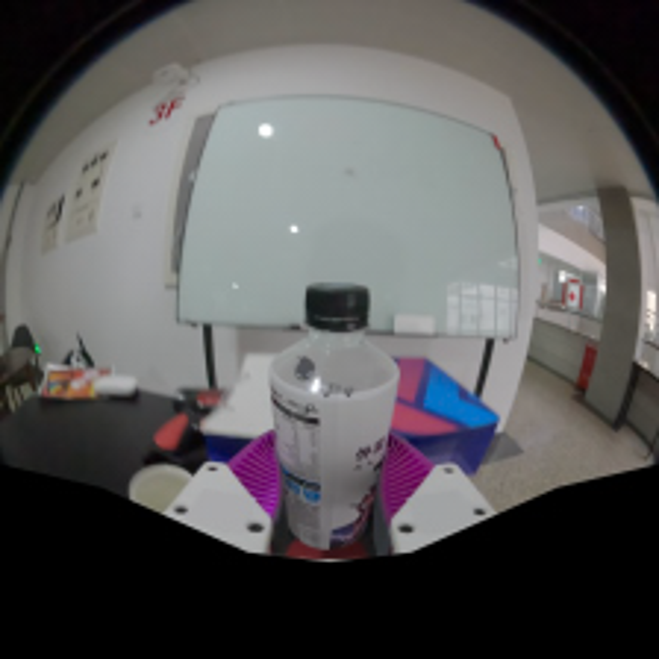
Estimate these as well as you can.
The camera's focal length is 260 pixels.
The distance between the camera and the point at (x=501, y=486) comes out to 101.3 centimetres.
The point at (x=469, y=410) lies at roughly 33.3 centimetres from the camera.
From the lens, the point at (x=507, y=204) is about 73.9 centimetres away.
